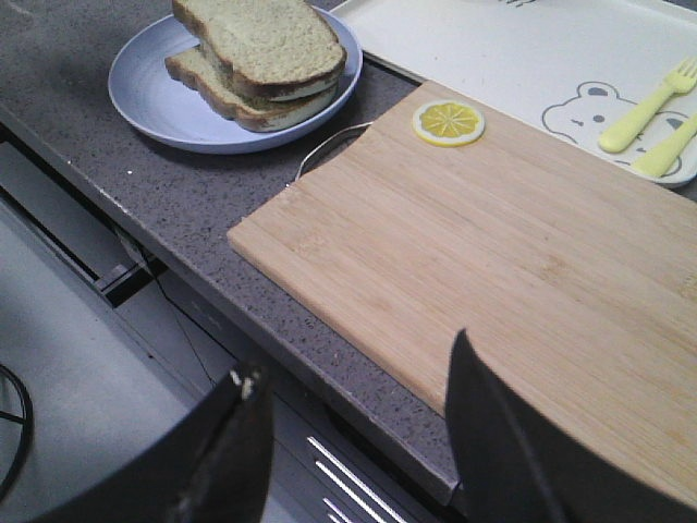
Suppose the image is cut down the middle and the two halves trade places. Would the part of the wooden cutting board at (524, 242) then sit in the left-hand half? yes
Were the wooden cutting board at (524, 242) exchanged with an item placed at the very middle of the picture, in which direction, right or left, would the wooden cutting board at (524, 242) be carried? left
